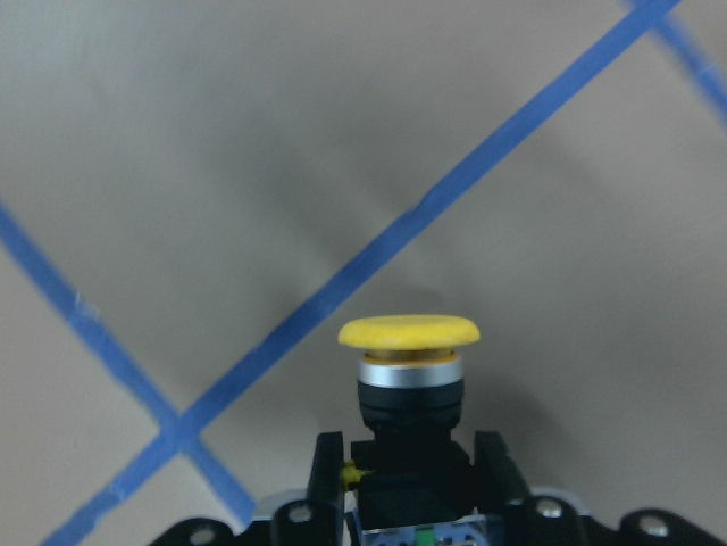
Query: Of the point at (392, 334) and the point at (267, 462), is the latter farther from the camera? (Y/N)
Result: Y.
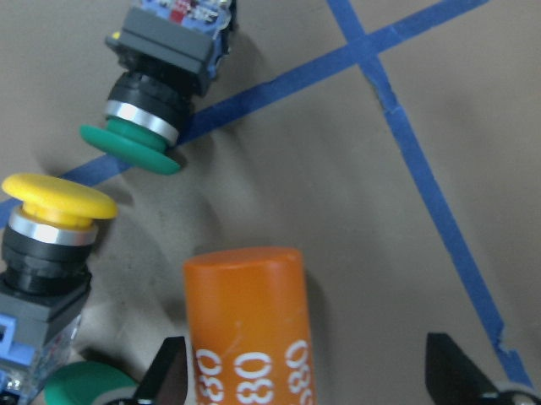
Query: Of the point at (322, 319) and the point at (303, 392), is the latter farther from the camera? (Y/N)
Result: N.
